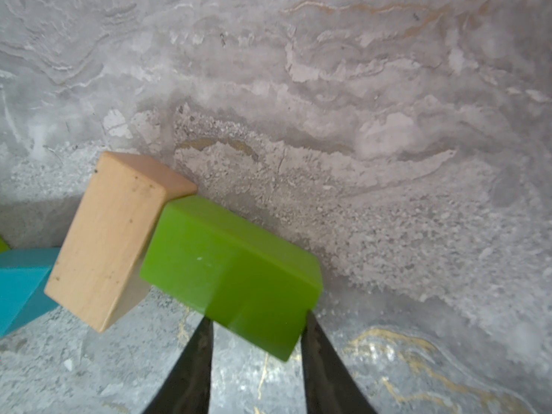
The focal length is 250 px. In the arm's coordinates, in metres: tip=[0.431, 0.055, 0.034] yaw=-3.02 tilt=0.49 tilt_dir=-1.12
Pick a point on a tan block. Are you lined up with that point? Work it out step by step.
Tan block: pixel (110, 237)
Where the gripper would land: (261, 329)
Gap right in the picture: about -0.056 m
Gap up in the picture: about 0.032 m
Picture right, in the arm's axes = (cos(yaw), sin(yaw)) = (cos(-3.02), sin(-3.02)) = (-0.993, -0.121)
Picture up, in the arm's axes = (-sin(yaw), cos(yaw)) = (0.121, -0.993)
Move = gap right * picture right + gap up * picture up = -0.056 * (-0.993, -0.121) + 0.032 * (0.121, -0.993) = (0.059, -0.025) m
New position = tip + move = (0.431, 0.055) + (0.059, -0.025) = (0.490, 0.030) m
Distance to move = sqrt(0.059^2 + (-0.025)^2) = 0.064 m
Lined up (within 0.02 m)? 0.064 >= 0.02, so no
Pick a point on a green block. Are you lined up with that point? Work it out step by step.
Green block: pixel (226, 261)
Where the gripper would land: (261, 329)
Gap right in the picture: about -0.010 m
Gap up in the picture: about 0.026 m
Picture right, in the arm's axes = (cos(yaw), sin(yaw)) = (cos(-3.02), sin(-3.02)) = (-0.993, -0.121)
Picture up, in the arm's axes = (-sin(yaw), cos(yaw)) = (0.121, -0.993)
Move = gap right * picture right + gap up * picture up = -0.010 * (-0.993, -0.121) + 0.026 * (0.121, -0.993) = (0.013, -0.025) m
New position = tip + move = (0.431, 0.055) + (0.013, -0.025) = (0.444, 0.030) m
Distance to move = sqrt(0.013^2 + (-0.025)^2) = 0.028 m
Lined up (within 0.02 m)? 0.028 >= 0.02, so no
